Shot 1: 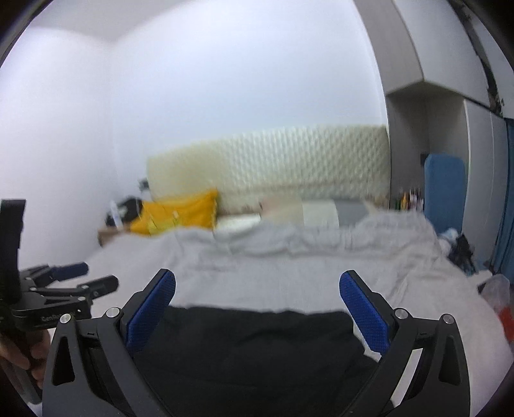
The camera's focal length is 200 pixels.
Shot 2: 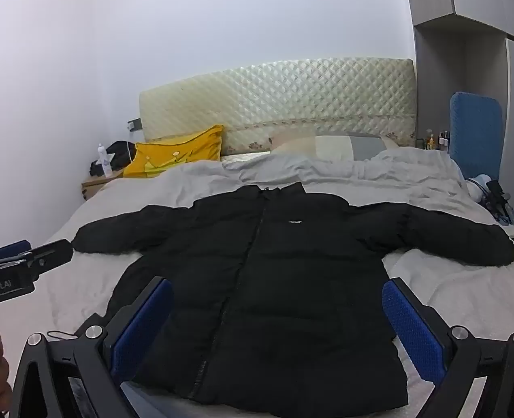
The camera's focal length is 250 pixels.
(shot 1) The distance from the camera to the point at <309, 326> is 288 millimetres.
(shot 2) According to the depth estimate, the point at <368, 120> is 1246 millimetres from the camera.
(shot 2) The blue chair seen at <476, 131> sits 772 millimetres from the camera.
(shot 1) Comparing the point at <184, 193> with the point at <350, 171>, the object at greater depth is the point at <184, 193>.
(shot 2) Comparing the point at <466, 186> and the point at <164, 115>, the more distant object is the point at <164, 115>.
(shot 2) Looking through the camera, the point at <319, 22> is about 1114 millimetres away.
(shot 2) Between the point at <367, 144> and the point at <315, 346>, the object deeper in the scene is the point at <367, 144>.
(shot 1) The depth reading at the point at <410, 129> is 943 millimetres.
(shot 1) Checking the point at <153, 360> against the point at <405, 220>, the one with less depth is the point at <153, 360>.
